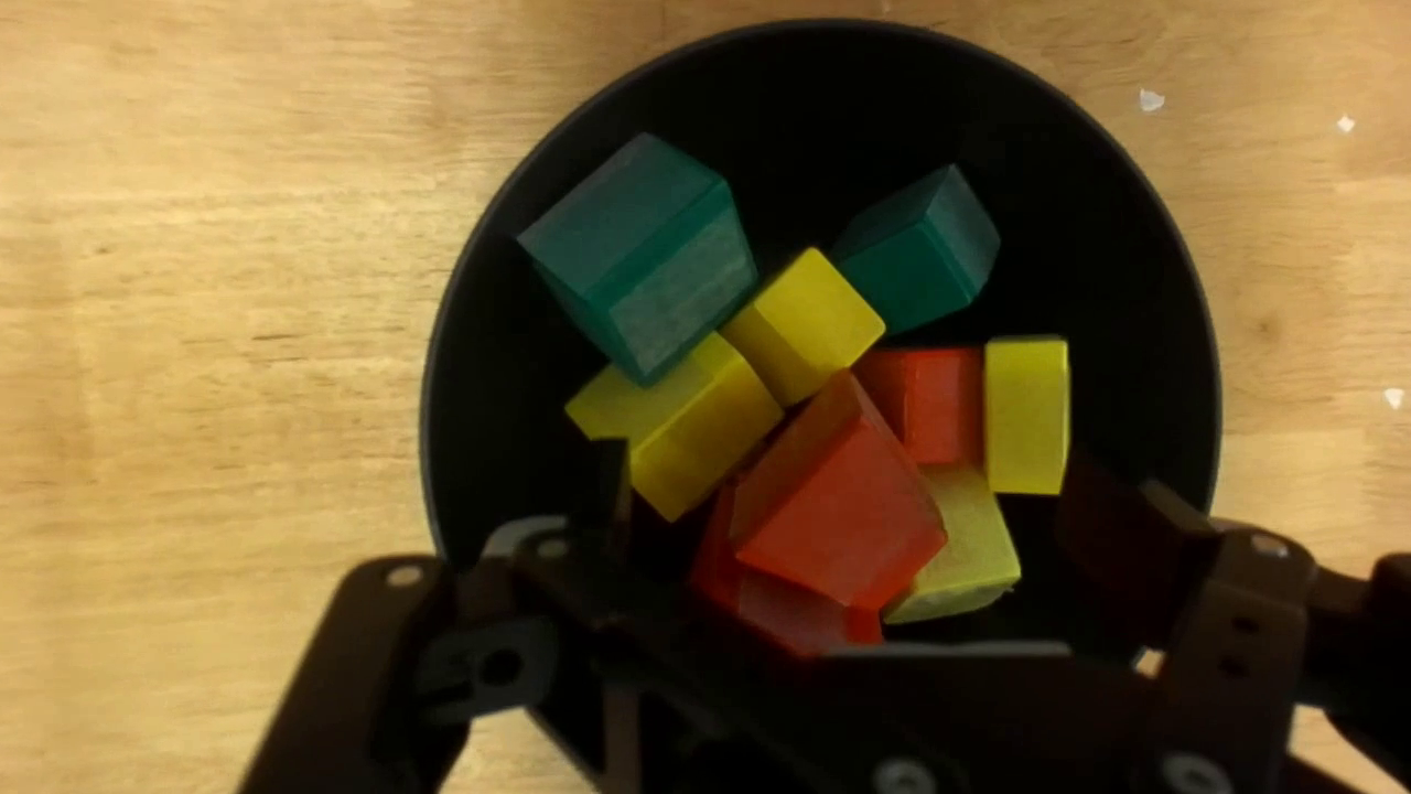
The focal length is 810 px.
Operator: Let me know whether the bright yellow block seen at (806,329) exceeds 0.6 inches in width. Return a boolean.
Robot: True
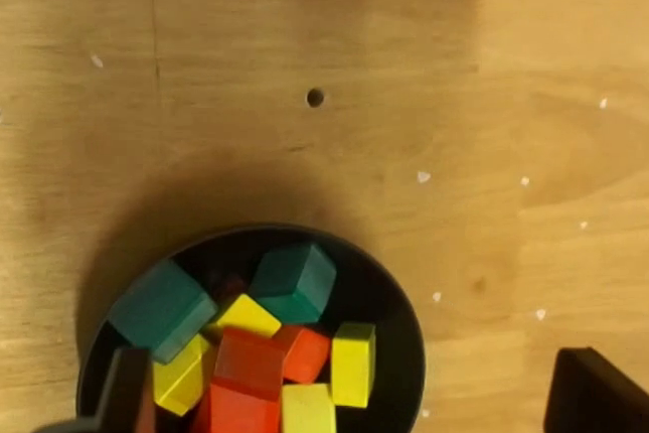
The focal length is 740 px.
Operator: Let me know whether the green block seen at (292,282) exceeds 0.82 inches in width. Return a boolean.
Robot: True
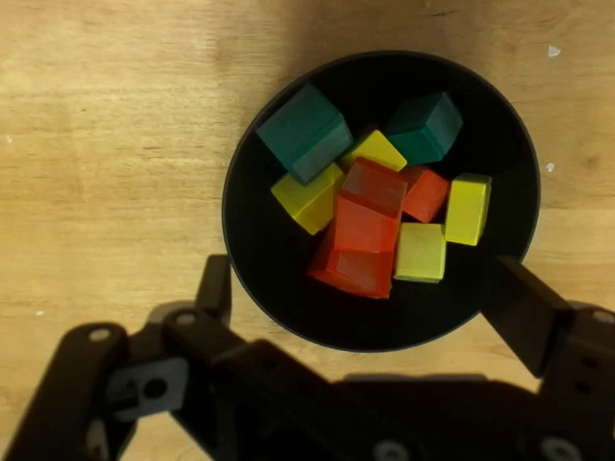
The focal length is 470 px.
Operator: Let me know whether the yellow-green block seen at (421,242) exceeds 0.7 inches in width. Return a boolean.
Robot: True
